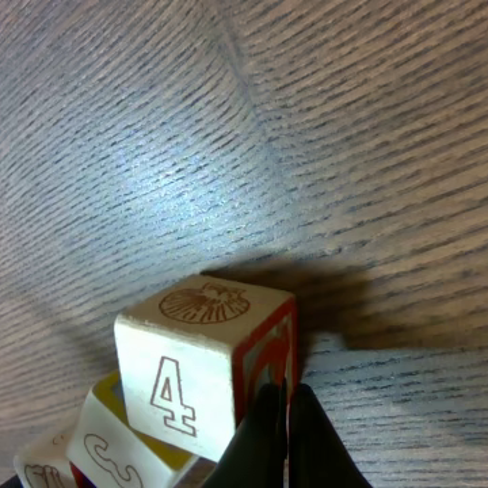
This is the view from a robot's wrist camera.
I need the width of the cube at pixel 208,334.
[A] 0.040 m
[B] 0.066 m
[A]
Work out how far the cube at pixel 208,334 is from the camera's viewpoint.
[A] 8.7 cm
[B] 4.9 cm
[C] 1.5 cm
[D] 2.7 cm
[A]
